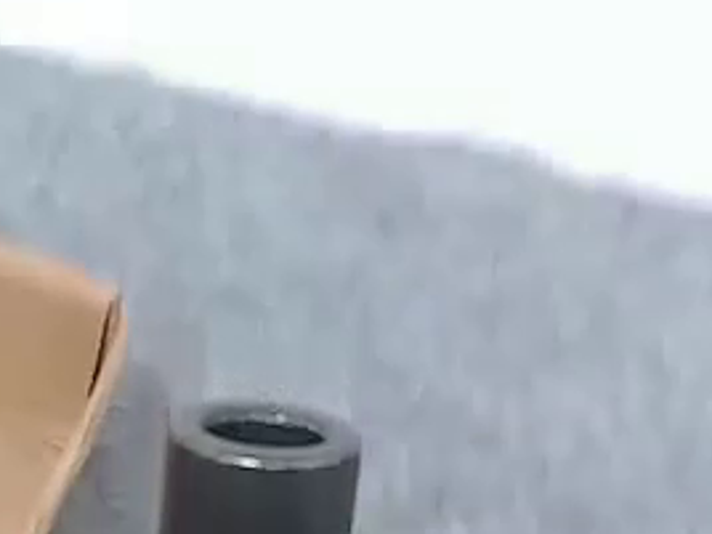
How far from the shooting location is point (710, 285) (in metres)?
0.366

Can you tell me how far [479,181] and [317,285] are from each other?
0.286 ft

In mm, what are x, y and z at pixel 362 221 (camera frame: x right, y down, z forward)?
(2, -13, 344)

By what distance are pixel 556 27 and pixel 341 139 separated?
3.02 inches

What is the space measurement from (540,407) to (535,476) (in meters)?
0.024

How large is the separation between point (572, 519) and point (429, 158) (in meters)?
0.143

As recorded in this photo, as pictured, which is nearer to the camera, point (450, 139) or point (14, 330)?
point (14, 330)

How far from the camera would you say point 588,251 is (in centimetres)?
36.3

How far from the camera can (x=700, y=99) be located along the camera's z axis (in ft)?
1.325

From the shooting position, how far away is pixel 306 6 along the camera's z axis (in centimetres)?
37.1

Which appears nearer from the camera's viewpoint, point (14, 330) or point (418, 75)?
point (14, 330)

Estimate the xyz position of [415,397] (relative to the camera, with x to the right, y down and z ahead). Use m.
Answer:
(0.015, 0.032, 0.290)

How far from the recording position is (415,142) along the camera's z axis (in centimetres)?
38.7

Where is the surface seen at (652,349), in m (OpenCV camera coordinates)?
(0.082, 0.023, 0.333)

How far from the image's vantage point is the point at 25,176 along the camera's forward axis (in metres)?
0.319

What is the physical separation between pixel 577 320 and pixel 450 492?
8.4 centimetres

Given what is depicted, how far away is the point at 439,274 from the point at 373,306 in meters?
0.028

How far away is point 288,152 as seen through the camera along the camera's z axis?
36.3 centimetres

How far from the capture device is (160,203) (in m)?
0.326

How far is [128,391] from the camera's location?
26.6cm
